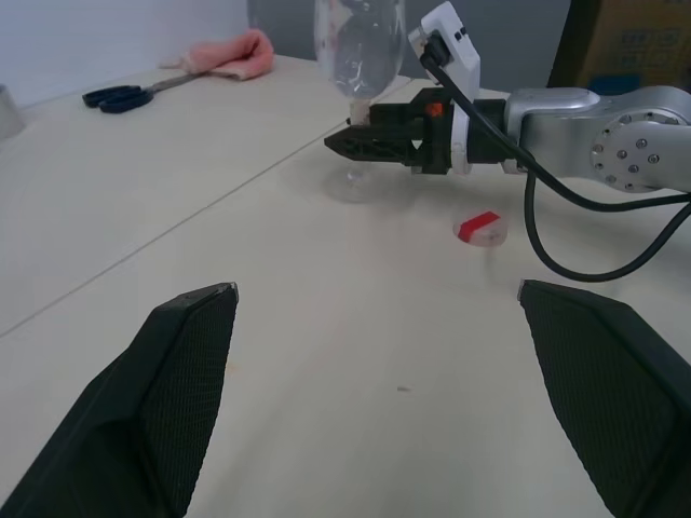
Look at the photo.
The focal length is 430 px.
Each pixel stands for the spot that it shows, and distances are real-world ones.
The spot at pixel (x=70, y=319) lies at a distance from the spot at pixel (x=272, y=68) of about 0.608m.
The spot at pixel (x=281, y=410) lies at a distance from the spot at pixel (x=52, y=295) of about 0.190m.
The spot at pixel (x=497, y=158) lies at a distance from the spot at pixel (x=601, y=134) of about 0.068m.
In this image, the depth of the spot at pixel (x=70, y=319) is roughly 0.273m.
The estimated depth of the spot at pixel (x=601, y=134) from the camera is 0.273m.
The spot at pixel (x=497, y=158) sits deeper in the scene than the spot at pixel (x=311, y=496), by 0.128m.
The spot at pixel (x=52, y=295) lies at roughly 0.291m from the camera.
